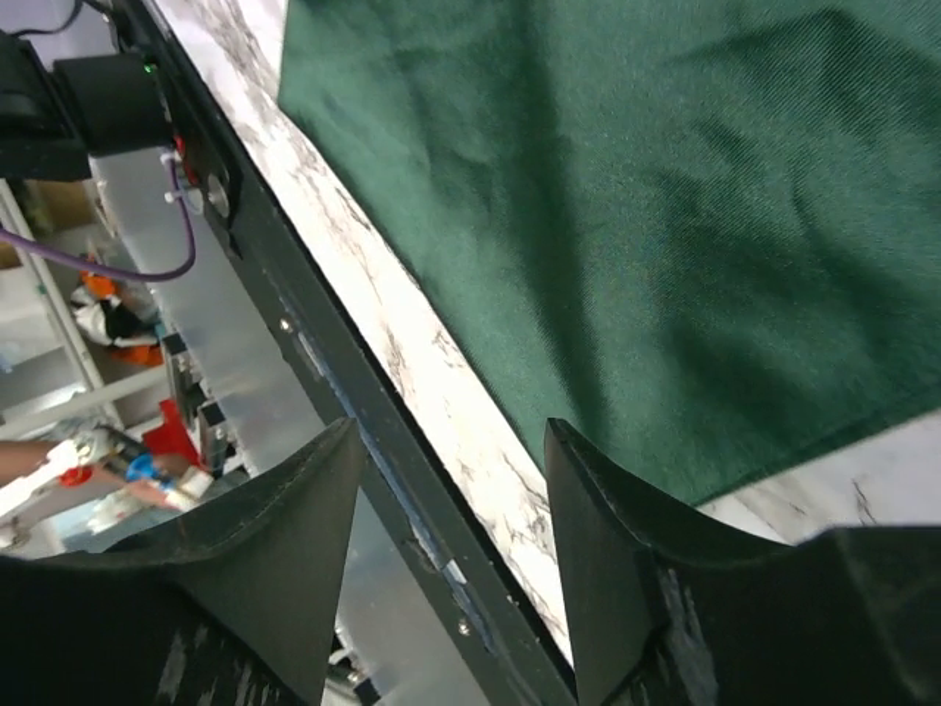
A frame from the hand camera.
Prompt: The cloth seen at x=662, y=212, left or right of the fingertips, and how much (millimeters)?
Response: right 53 mm

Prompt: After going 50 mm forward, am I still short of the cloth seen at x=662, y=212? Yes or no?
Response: no

